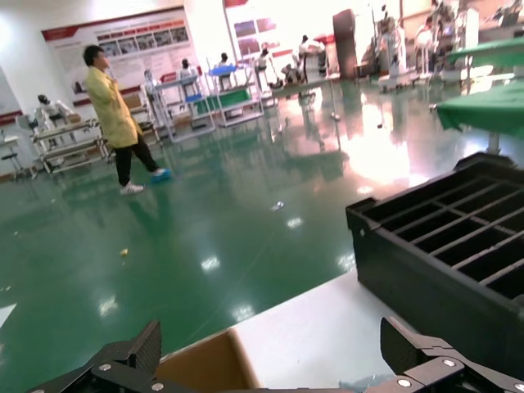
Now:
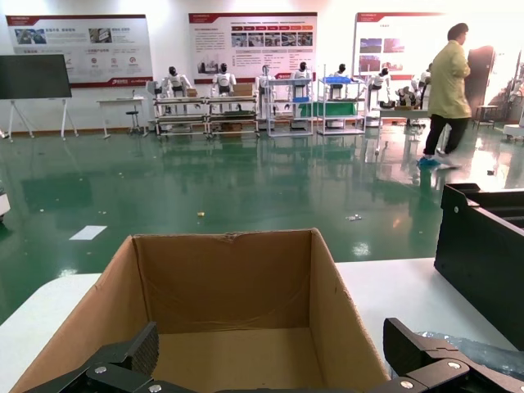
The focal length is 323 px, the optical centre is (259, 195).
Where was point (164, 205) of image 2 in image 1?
[81, 252]
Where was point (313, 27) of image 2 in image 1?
[184, 21]
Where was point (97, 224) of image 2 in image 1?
[4, 306]
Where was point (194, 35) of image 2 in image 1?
[56, 54]
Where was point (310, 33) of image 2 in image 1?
[183, 28]
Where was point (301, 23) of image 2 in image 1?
[171, 19]
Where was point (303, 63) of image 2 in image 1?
[184, 60]
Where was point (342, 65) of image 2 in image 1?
[224, 53]
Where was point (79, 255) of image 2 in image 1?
out of view
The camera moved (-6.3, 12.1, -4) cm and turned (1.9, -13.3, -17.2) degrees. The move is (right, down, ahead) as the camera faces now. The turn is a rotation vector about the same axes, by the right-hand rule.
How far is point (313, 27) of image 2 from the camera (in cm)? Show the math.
Match in image 1: (184, 21)
Lens distortion: small
Without the rotation = (184, 21) rotated by (-1.9, 13.3, 17.2) degrees = (311, 33)
Parallax in y = 33 − 27 = 6 px, too small to triangulate
Depth by eye ≈ 618.0 cm
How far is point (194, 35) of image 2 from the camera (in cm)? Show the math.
Match in image 1: (56, 54)
Lens distortion: small
Without the rotation = (56, 54) rotated by (-1.9, 13.3, 17.2) degrees = (192, 41)
Parallax in y = 41 − 35 = 6 px, too small to triangulate
Depth by eye ≈ 616.9 cm
